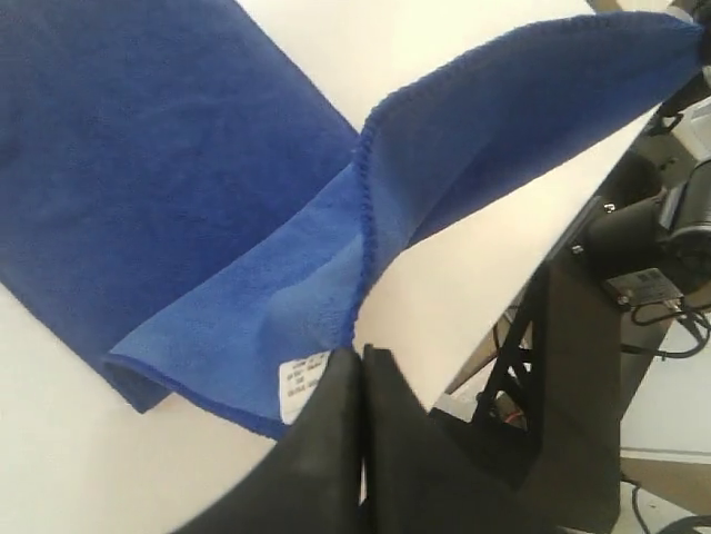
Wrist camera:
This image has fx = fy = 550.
Q: Kindly provide the distance between the spot at (37, 63) and the spot at (196, 503). Use cm.
A: 34.0
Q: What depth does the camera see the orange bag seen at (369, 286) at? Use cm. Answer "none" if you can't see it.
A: none
Q: Checking: how far is the towel seen at (166, 168) from my camera right now? Use cm. Answer "none" if you can't see it.
A: 42.7
Q: Guess how far the spot at (672, 433) is from the lens. Use cm.
A: 126.3
